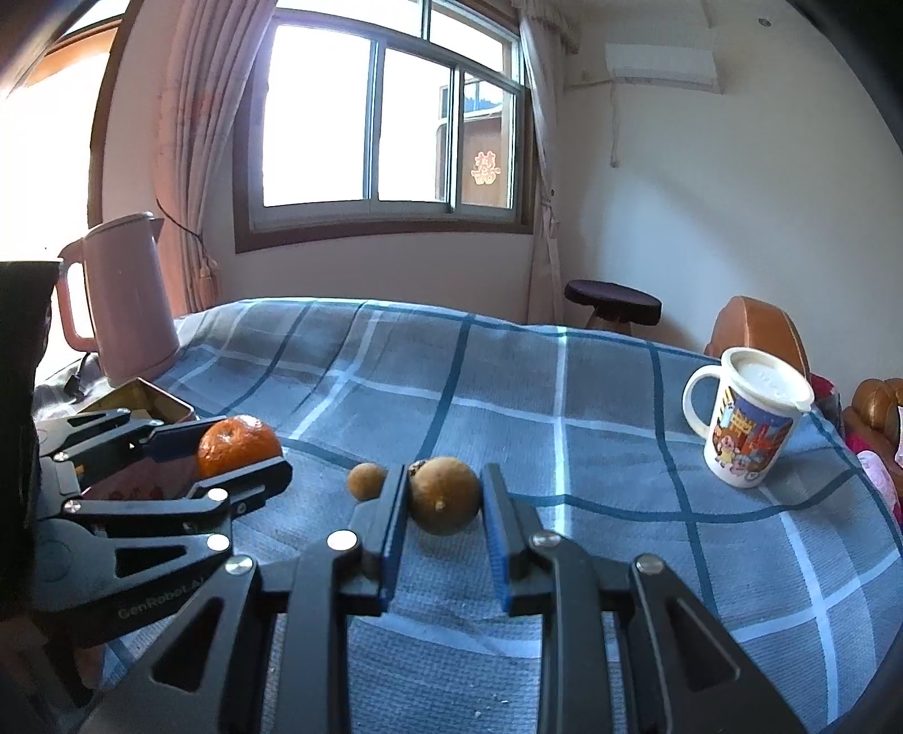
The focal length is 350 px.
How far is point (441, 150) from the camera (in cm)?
155.5
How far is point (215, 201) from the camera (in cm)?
84.2
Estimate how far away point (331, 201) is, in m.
1.23
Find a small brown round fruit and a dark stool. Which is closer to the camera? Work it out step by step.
Small brown round fruit: pixel (445, 496), depth ≈ 10.6 cm
Dark stool: pixel (612, 301), depth ≈ 172.6 cm
Comparison: 10.6 < 172.6
Closer: small brown round fruit
